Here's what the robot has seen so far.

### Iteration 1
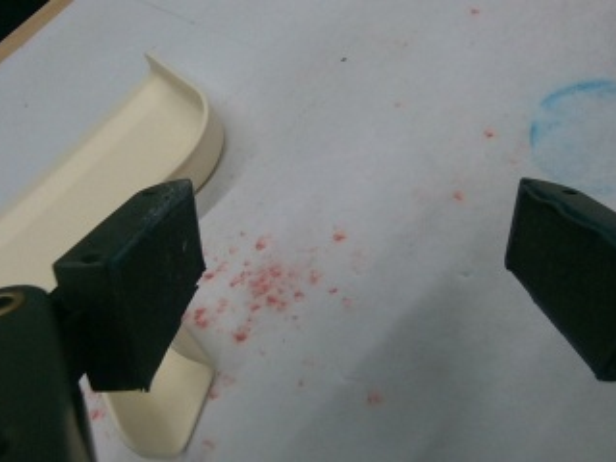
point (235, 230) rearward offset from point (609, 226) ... 10 centimetres

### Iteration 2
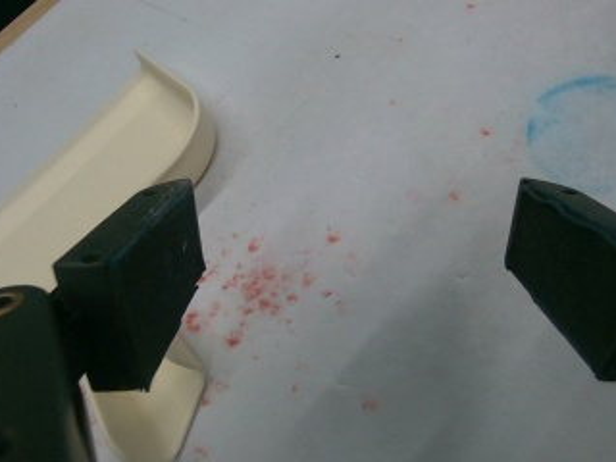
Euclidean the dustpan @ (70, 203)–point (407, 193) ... 17 centimetres
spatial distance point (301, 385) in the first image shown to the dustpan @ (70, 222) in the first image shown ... 15 centimetres
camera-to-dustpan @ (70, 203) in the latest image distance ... 22 centimetres

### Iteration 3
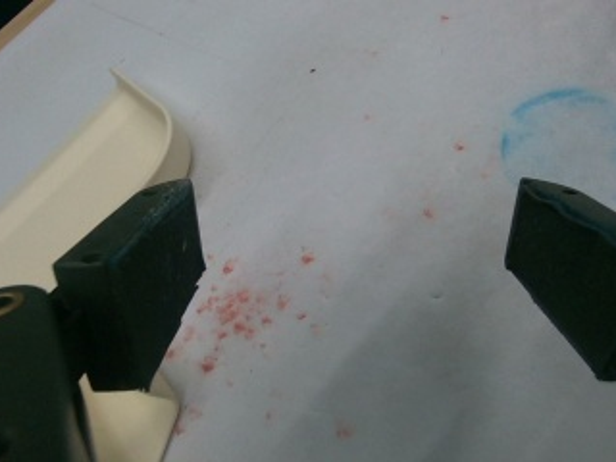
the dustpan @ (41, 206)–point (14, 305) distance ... 18 centimetres
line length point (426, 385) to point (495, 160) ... 8 centimetres
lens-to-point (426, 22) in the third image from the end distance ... 19 centimetres
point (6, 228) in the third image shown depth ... 23 centimetres
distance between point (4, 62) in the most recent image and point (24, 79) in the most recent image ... 4 centimetres
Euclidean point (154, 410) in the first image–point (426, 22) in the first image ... 20 centimetres
